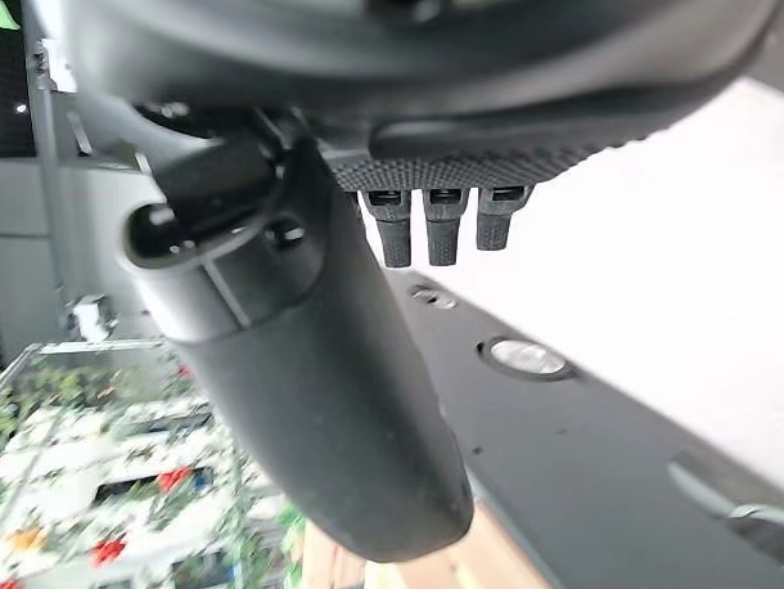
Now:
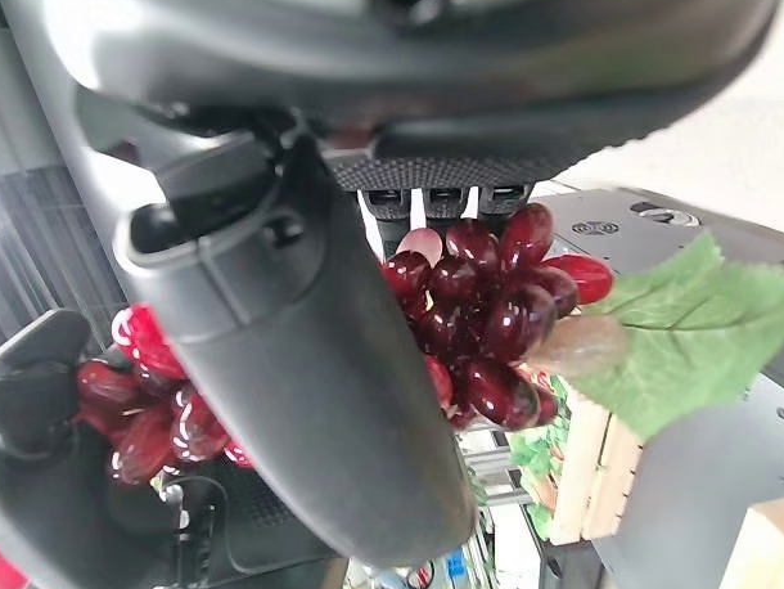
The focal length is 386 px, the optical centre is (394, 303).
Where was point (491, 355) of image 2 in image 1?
out of view
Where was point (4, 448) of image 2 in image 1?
out of view
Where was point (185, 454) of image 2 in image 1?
out of view
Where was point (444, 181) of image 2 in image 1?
on the gripper
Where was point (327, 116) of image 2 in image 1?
on the gripper
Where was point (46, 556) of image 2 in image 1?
out of view
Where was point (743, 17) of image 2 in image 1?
on the gripper
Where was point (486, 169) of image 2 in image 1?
on the gripper
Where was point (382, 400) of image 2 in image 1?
on the gripper
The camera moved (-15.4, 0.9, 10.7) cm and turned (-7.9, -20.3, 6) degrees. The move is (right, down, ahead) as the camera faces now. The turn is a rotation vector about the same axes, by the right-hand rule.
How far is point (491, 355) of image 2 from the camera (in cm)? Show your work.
Match in image 1: out of view, so can't triangulate
Estimated depth ≈ 10.4 cm
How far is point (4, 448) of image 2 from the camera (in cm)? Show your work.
Match in image 1: out of view, so can't triangulate
Estimated depth ≈ 10.6 cm
